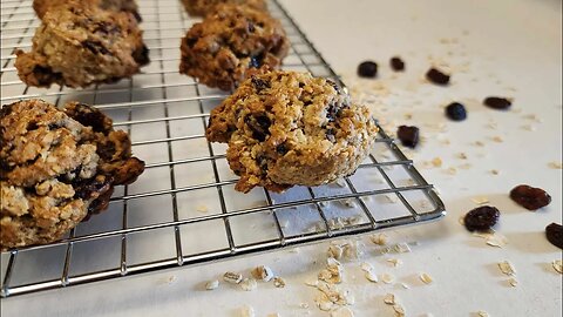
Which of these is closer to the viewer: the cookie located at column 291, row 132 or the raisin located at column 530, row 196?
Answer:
cookie
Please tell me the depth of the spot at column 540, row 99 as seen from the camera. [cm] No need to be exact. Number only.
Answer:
37
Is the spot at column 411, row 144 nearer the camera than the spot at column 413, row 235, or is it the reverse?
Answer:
spot at column 413, row 235
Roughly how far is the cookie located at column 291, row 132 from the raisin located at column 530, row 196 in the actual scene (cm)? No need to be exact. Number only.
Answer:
10
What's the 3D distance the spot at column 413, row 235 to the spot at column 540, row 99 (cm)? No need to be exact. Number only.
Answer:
13
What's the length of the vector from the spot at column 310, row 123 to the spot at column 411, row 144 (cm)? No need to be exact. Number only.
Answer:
8
